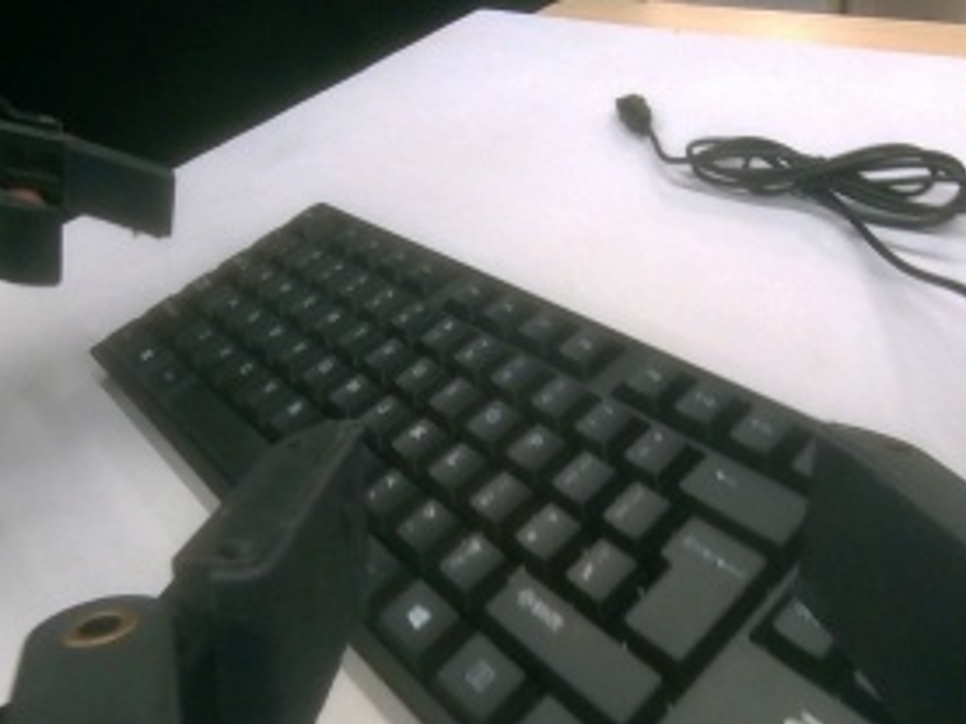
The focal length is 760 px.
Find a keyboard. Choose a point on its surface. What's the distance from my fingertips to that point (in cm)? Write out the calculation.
Where the fingertips would meet: pixel (576, 464), depth: about 11.2 cm
Keyboard: pixel (593, 638), depth: about 17.4 cm
Ahead = object depth - fingertip depth = 17.4 - 11.2 = 6.2 cm
Right of the fingertips: about 0.9 cm
Down from the fingertips: about 4.3 cm
Distance = sqrt(ahead^2 + right^2 + down^2) = sqrt(6.2^2 + 0.9^2 + 4.3^2) = 7.6 cm
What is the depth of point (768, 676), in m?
0.161
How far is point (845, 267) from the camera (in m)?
0.281
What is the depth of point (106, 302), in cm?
38.2
